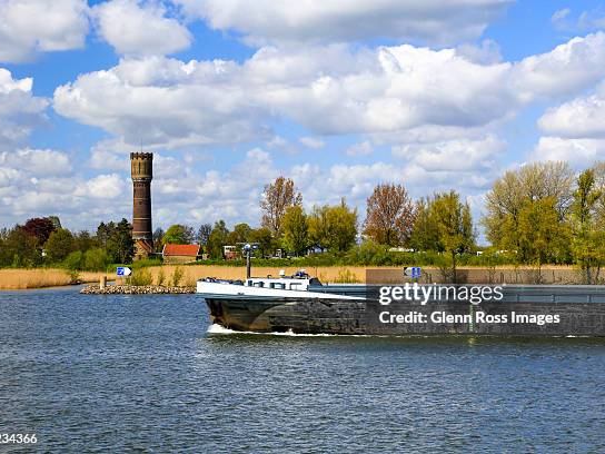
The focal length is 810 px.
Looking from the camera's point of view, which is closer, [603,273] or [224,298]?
[224,298]

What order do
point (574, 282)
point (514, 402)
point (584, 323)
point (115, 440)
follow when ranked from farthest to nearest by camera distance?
1. point (574, 282)
2. point (584, 323)
3. point (514, 402)
4. point (115, 440)

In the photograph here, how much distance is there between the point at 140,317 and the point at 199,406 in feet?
118

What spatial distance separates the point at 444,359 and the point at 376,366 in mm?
4399

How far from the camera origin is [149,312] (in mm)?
72225

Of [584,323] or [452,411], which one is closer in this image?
[452,411]

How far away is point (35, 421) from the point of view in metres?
30.1

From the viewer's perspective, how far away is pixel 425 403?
3302 cm

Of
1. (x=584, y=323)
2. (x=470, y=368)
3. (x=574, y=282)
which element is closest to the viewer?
(x=470, y=368)

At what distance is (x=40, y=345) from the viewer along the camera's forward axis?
165 ft

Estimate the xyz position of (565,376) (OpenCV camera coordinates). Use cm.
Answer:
(1258, 715, 3865)

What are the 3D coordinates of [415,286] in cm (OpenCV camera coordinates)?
(734, 387, 5257)

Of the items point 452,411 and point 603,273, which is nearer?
point 452,411

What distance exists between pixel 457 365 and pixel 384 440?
49.9 feet

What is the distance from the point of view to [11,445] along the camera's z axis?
87.1 ft

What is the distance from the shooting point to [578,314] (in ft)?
173

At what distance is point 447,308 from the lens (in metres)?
53.3

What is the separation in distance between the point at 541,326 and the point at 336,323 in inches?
527

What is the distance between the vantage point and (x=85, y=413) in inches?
1236

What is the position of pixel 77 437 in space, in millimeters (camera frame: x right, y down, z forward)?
(-7733, 7237, 27802)

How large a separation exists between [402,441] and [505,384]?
11.3 meters

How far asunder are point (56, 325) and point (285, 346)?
858 inches

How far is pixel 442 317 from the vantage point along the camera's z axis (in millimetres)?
53225
